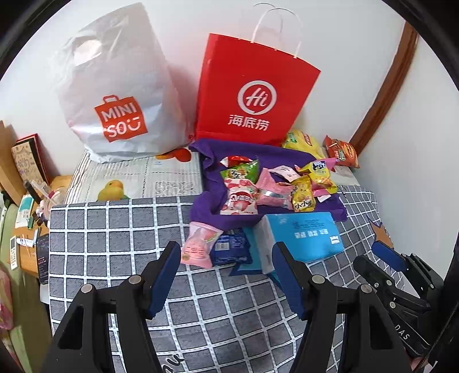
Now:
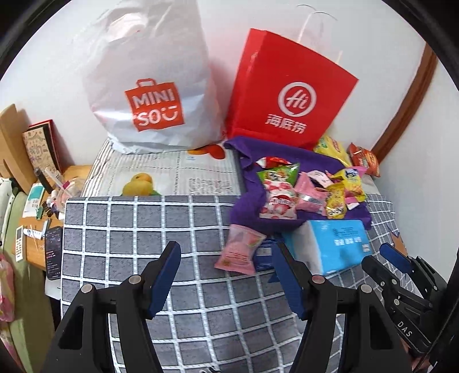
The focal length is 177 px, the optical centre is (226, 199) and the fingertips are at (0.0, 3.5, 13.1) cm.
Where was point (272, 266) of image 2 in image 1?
[231, 260]
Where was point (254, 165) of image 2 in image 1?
[217, 165]
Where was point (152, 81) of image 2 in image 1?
[115, 97]
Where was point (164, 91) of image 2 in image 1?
[126, 104]
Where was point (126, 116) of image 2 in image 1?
[97, 130]
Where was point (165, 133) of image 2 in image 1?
[132, 142]
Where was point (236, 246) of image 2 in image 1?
[194, 241]
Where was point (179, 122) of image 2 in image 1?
[142, 131]
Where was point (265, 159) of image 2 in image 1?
[227, 159]
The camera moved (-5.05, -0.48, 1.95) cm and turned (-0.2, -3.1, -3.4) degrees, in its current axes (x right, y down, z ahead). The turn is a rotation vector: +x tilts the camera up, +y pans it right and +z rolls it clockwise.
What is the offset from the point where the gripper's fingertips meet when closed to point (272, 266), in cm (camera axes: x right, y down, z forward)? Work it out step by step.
In image 1: (231, 260)
Lens distortion: too large to triangulate
Depth ≈ 23.4 cm
Right of the camera ≈ 6.6 cm
Down from the camera ≈ 9.6 cm
From the fingertips = (right, down, depth) − fingertips = (6.6, 9.6, 23.4) − (0.0, 3.5, 13.1) = (6.6, 6.1, 10.3) cm
Between the fingers? no
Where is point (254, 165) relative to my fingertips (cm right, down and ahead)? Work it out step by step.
In image 1: (217, 165)
Lens distortion: small
Without the rotation = (217, 165) rotated by (0.2, 3.1, 3.4) degrees = (229, 164)
Disparity in x = 229 − 254 = -25 px
Pixels from centre = 229 − 226 = 3 px
Depth = (focal length × move right − pixels from centre × move ahead) / disparity = (177 × (-5.05) − 3 × 1.95) / (-25) = (-893.85 − 5.85) / (-25) = -899.7 / (-25) = 36.0 cm
Right of the camera = (x − centre x) × depth / focal length = (254 − 226) × 36.0 / 177 = 5.7 cm
Down from the camera = (y − centre y) × depth / focal length = (165 − 199) × 36.0 / 177 = -6.9 cm
From the fingertips = (right, down, depth) − fingertips = (5.7, -6.9, 36.0) − (0.0, 3.5, 13.1) = (5.7, -10.4, 22.9) cm
Between the fingers? no
